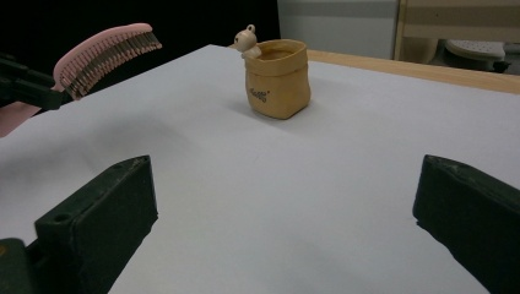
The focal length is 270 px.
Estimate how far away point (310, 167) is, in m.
0.256
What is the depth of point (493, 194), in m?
0.067
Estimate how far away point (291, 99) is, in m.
0.316
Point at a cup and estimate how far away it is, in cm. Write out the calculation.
Pixel: (277, 79)
Edges: (245, 79), (307, 79)
Size in pixels = 307 - 245 = 62 px
Real size ~ 7.5 cm
Distance = focal length * real size / size in pixels = 270 * 7.5 / 62 = 32.7 cm
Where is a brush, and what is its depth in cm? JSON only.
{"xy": [104, 55], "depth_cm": 28.0}
